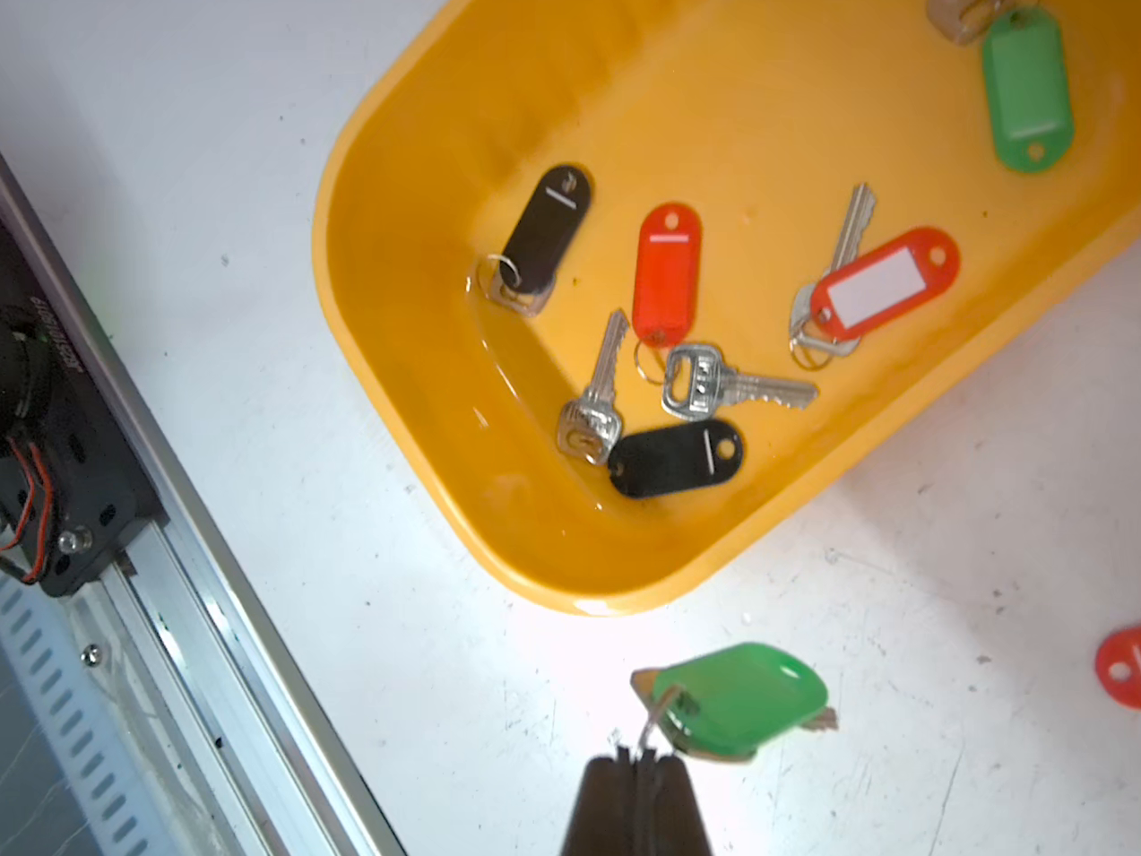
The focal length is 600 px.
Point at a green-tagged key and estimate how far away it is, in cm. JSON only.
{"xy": [1023, 41], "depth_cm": 19.1}
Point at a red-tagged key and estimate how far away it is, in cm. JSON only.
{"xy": [897, 277], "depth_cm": 19.8}
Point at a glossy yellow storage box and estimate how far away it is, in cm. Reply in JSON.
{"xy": [723, 60], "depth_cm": 22.0}
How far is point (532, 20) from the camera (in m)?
0.19
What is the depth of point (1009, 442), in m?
0.20
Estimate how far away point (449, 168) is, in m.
0.21
